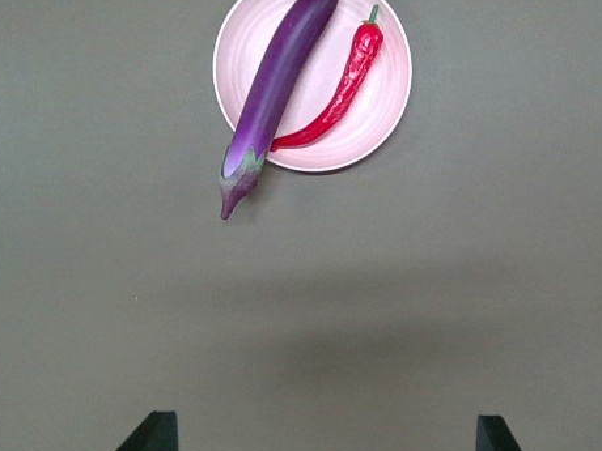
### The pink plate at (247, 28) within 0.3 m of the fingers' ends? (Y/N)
N.

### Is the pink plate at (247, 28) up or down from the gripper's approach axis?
Move up.

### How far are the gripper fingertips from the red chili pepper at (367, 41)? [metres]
0.423 m, roughly.

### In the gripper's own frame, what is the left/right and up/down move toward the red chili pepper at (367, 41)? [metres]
Shift 0.015 m right and 0.223 m up.

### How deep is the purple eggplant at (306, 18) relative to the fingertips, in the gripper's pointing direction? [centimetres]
Estimated 34.4 cm.

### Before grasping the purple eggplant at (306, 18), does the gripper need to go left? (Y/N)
Y.

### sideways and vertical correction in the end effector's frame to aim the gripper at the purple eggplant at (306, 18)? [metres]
Move 0.043 m left and 0.239 m up.

